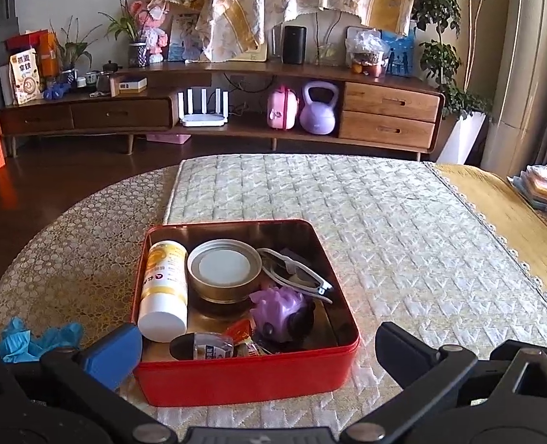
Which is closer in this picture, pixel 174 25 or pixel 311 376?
pixel 311 376

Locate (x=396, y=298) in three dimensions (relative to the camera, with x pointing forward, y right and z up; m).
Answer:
(0.402, 0.143, -0.087)

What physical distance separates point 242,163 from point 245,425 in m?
0.472

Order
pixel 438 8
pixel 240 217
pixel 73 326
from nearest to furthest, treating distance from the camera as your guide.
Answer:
pixel 73 326 < pixel 240 217 < pixel 438 8

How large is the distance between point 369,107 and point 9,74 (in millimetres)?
2030

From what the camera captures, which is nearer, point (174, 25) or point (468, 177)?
point (468, 177)

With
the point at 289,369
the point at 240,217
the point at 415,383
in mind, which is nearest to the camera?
the point at 415,383

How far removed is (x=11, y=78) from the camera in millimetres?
1606

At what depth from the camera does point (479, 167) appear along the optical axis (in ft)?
6.324

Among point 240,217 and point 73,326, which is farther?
point 240,217

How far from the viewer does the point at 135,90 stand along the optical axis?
67.67 inches

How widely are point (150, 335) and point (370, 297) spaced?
242 mm

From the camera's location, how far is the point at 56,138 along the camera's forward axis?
204.4cm

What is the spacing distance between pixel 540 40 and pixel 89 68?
2.541 meters

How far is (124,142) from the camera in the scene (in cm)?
199.7

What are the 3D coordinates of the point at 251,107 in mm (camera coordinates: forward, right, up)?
(2013, -121, 651)

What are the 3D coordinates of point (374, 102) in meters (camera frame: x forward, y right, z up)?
(1.678, 0.498, 0.589)

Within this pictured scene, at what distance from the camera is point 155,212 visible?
1.752 ft

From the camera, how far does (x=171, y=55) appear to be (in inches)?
72.52

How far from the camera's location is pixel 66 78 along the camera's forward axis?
181.3 cm

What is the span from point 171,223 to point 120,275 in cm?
11.8

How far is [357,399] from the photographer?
0.289m

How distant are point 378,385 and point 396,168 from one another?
1.673 feet
